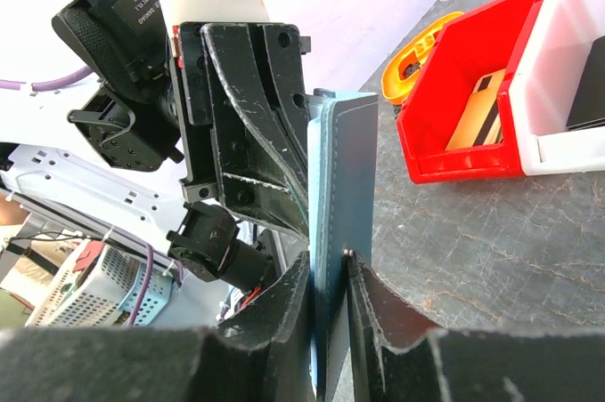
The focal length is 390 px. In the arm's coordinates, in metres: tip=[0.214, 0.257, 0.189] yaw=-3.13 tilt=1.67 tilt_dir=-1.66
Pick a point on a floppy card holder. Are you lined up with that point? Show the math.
Floppy card holder: pixel (343, 170)
Going straight down, the gripper lands at: (530, 396)
Error right in the picture ≈ 0.031 m (measured in the arm's xy plane; from this camera angle, the point appears left of the landing spot)
Error up in the picture ≈ 0.001 m
Picture right, in the arm's axes = (cos(yaw), sin(yaw)) = (cos(-3.13), sin(-3.13)) = (-1.000, -0.012)
Picture up, in the arm's axes = (-sin(yaw), cos(yaw)) = (0.012, -1.000)
Move = error right × picture right + error up × picture up = 0.031 × (-1.000, -0.012) + 0.001 × (0.012, -1.000) = (-0.031, -0.001) m
New position = tip + move = (0.214, 0.257) + (-0.031, -0.001) = (0.183, 0.256) m
Distance to move = √((-0.031)² + (-0.001)²) = 0.031 m
Lined up (within 0.02 m)? 0.031 ≥ 0.02, so no
